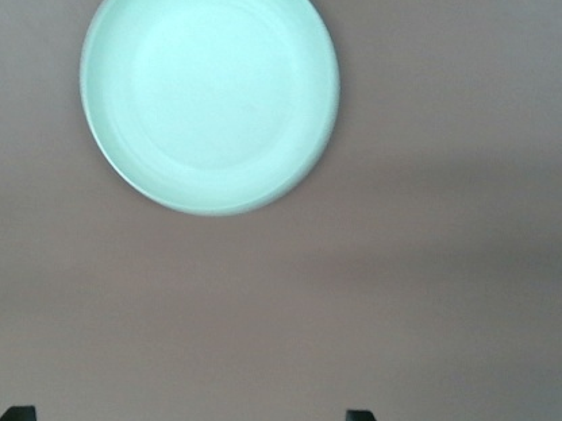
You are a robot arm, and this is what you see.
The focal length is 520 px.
Query: Estimate the distance from the camera to the surface at (328, 131). Use m.
Result: 0.478 metres from the camera.
Query: Estimate the distance from the camera to the surface at (345, 306). Use m.
Result: 0.544 metres from the camera.
Query: Estimate the distance from the camera to the surface at (41, 45). Use m.
Result: 0.473 metres from the camera.
Query: Estimate the distance from the camera to the surface at (52, 78). Use m.
Result: 0.481 metres from the camera.
Query: Estimate the distance from the camera to the surface at (0, 72). Use m.
Result: 0.479 metres from the camera.
